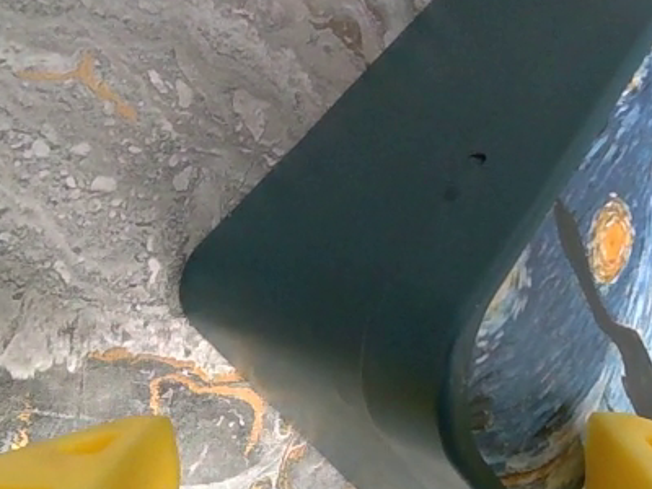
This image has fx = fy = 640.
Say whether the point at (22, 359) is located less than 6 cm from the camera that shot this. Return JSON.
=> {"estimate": false}
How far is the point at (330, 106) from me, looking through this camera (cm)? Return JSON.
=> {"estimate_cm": 15.1}
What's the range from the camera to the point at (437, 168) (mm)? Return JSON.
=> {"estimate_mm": 103}
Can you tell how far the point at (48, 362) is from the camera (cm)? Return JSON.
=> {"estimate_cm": 11.9}
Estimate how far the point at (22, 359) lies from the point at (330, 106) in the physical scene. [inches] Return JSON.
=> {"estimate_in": 3.3}
